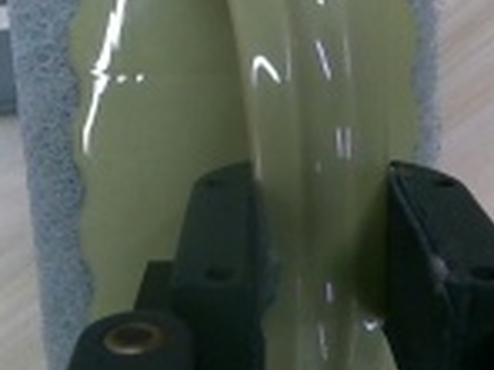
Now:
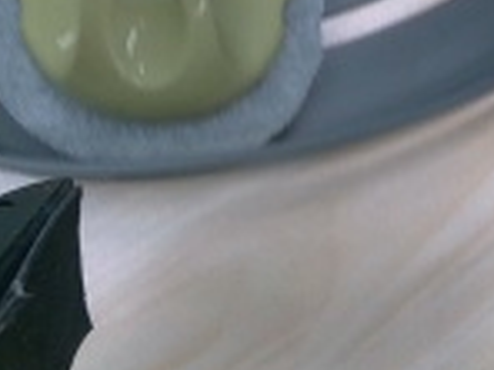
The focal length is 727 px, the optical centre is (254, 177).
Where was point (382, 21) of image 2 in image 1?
out of view
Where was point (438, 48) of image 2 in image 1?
hidden
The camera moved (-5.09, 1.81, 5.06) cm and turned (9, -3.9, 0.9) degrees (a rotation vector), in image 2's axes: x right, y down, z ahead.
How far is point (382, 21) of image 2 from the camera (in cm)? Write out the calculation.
In image 1: out of view, so can't triangulate
Estimated depth ≈ 19.6 cm
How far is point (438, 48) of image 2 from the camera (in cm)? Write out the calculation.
In image 1: hidden, so can't triangulate
Estimated depth ≈ 19.6 cm
